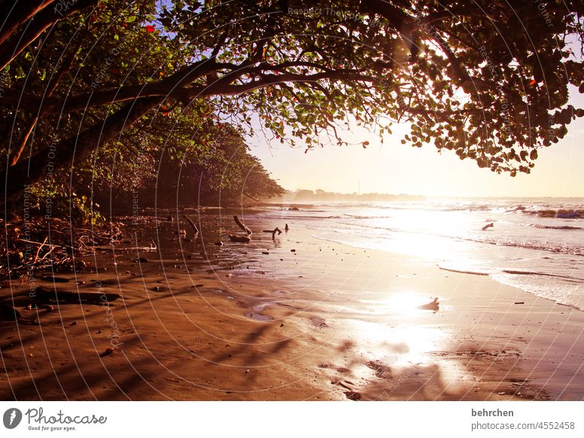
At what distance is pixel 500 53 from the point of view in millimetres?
5213

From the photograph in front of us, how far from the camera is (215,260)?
43.6 ft

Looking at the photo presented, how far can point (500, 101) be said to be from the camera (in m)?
5.80

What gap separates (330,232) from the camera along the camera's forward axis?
91.4ft

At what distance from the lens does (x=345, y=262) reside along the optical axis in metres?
14.4

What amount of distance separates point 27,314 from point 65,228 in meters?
7.09

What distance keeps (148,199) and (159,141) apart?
4165cm

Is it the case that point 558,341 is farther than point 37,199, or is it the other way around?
point 37,199

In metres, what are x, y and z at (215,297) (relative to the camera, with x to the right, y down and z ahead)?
(-1.56, 1.61, 8.08)

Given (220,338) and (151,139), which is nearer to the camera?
(220,338)

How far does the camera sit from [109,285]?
8.09 m

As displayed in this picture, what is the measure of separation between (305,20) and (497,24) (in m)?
4.24

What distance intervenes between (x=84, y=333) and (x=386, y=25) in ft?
22.5

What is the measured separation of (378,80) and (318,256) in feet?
30.3

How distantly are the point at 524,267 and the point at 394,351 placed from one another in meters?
11.3

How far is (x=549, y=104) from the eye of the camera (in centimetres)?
489

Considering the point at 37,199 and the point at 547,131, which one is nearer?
the point at 547,131

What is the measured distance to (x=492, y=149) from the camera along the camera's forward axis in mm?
6577

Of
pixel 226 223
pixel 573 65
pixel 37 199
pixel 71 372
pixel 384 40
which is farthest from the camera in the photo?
pixel 226 223

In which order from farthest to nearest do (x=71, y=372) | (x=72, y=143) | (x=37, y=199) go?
(x=37, y=199) > (x=72, y=143) > (x=71, y=372)

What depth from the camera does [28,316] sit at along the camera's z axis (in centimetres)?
551

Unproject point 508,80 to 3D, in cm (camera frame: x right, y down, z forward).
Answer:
(296, -189, 545)

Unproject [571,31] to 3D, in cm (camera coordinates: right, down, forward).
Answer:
(366, -245, 522)
